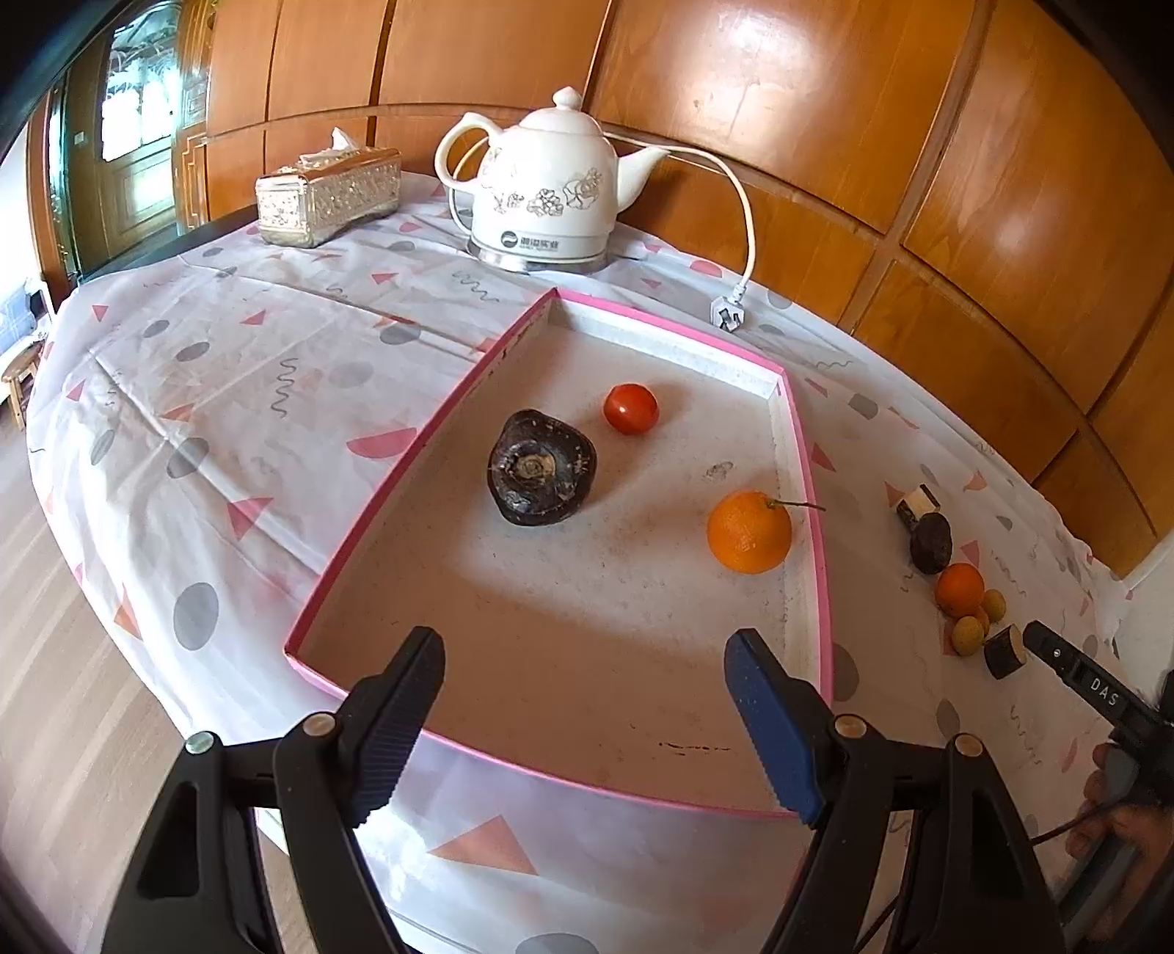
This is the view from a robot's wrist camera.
**Question:** How far is the small red tomato seen at 629,409 from the shiny tissue box seen at 312,200?
**Answer:** 44.7 centimeters

**Question:** narrower than 1.2 centimeters, the small red tomato seen at 629,409? Reply YES or NO.
**Answer:** NO

**Question:** Let me know the depth of the shiny tissue box seen at 312,200.
**Answer:** 34.2 centimeters

**Question:** At what distance from the camera does the small red tomato seen at 629,409 appear?
**Answer:** 23.7 centimeters

